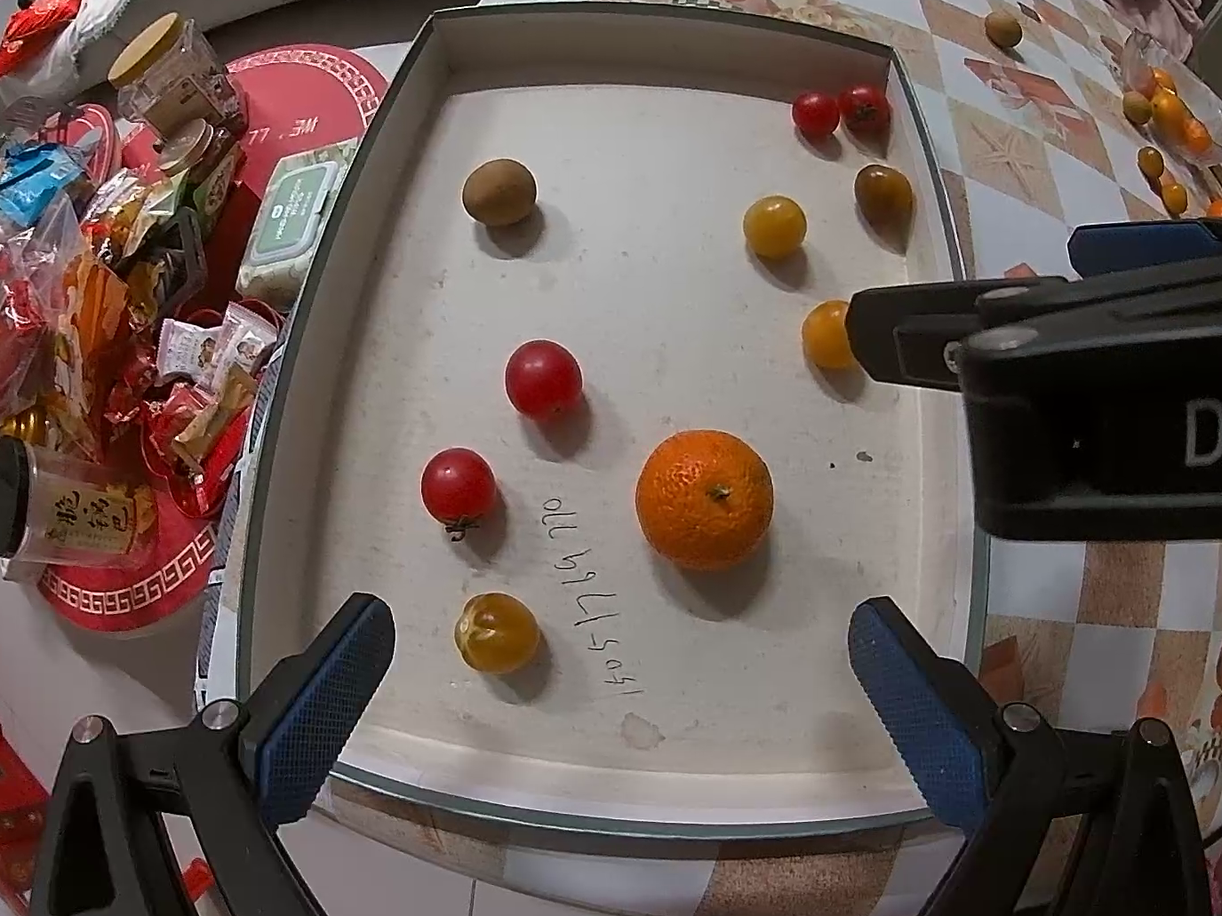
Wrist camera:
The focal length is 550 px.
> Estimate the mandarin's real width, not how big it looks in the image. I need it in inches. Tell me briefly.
Something like 1.4 inches.
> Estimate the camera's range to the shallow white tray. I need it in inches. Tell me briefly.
Maybe 7.8 inches.
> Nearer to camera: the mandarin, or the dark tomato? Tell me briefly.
The nearer one is the mandarin.
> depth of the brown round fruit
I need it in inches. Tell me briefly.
It's roughly 6.6 inches from the lens.
